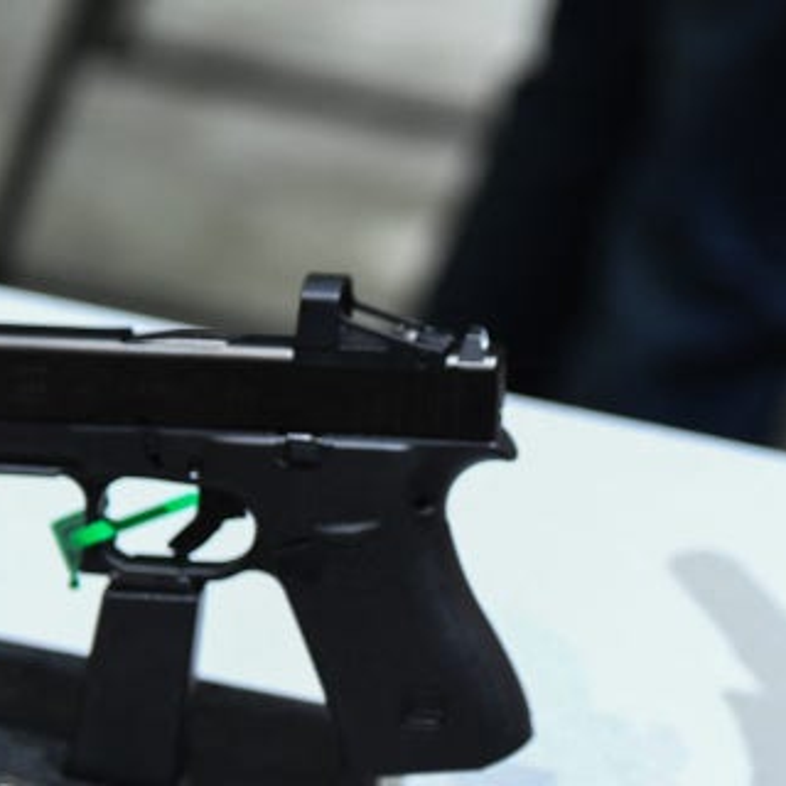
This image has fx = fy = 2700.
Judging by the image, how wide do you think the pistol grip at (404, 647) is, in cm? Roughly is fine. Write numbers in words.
Five centimetres.
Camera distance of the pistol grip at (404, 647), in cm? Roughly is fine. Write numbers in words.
Seventy-five centimetres.
